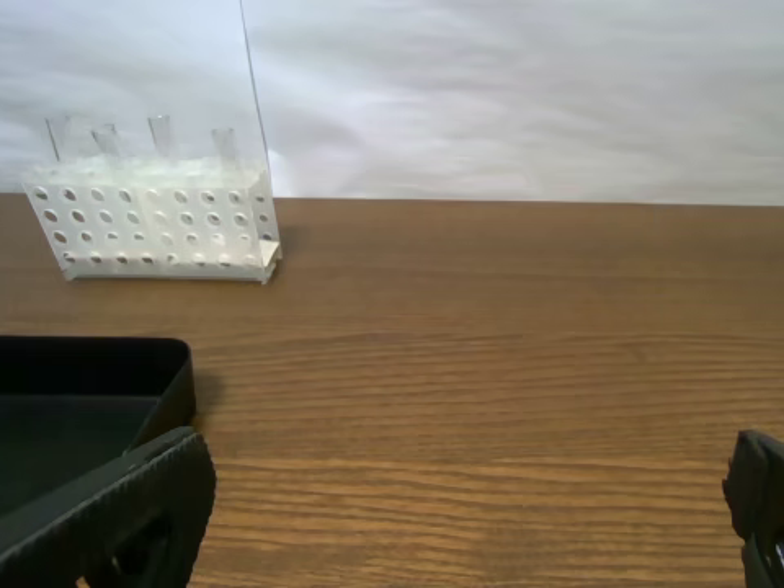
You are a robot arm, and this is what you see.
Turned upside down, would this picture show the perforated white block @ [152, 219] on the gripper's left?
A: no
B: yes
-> A
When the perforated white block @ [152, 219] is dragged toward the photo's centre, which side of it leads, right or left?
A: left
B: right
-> B
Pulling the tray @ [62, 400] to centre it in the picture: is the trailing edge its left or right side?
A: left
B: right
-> A
